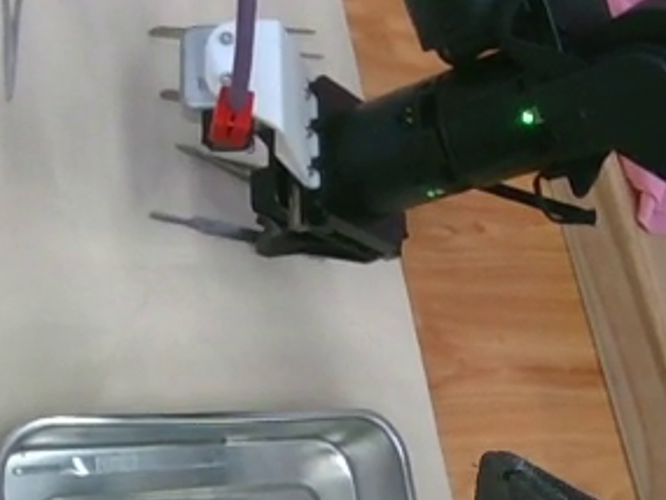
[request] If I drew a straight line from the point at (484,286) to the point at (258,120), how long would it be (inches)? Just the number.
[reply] 12.9
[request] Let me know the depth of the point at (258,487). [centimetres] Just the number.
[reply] 49.8
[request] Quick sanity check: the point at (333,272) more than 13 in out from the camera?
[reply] yes
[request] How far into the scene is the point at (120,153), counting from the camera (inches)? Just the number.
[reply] 20.7
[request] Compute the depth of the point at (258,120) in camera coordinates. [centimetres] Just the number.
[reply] 39.5
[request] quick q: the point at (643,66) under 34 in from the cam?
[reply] yes
